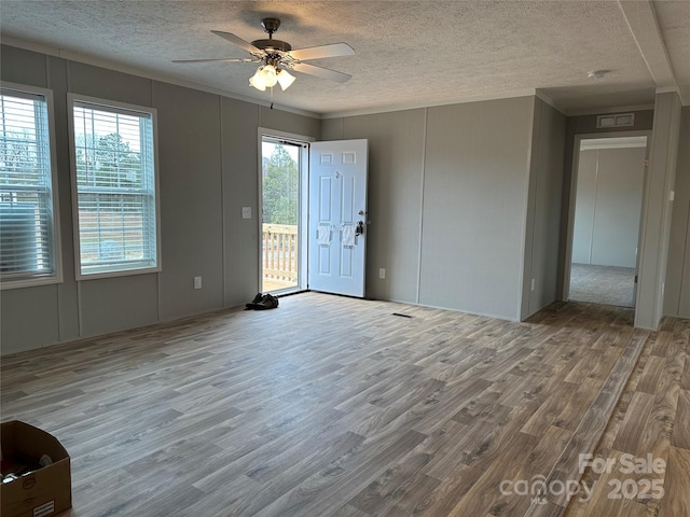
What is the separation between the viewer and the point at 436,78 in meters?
4.36

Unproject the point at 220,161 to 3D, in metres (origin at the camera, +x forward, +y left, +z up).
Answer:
(5.09, 1.36, 1.06)

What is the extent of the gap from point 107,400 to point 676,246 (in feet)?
19.5

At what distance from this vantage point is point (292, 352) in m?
3.86

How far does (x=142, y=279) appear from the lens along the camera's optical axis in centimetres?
448

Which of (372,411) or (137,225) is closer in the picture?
(372,411)

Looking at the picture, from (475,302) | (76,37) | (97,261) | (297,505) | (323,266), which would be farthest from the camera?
(323,266)

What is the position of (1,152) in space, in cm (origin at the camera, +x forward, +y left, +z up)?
(348, 256, 79)

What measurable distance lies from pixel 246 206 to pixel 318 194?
1.20 metres

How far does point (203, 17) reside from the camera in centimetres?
299

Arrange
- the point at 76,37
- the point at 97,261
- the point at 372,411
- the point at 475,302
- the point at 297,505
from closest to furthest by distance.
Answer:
the point at 297,505 < the point at 372,411 < the point at 76,37 < the point at 97,261 < the point at 475,302

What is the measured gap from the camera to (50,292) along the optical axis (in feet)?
12.5

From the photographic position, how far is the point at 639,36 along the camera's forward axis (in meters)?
3.11

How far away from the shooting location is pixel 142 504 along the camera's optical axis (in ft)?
6.30

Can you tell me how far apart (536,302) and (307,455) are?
13.3ft

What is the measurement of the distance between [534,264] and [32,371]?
192 inches

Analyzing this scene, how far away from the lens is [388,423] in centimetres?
266

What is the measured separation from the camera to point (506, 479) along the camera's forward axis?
2.14 m

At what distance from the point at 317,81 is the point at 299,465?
356cm

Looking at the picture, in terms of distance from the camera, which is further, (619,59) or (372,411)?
(619,59)

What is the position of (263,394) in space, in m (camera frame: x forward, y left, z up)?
(3.02, 0.53, -0.88)

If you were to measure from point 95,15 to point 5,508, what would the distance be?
9.25 feet

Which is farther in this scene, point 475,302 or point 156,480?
point 475,302
